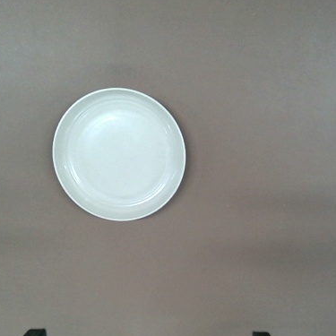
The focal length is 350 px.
Is the breadth of the beige plate located at 119,154 smaller than 9 cm? no
Depth to the beige plate located at 119,154, please. (in centimeters) Digits only. 53.6
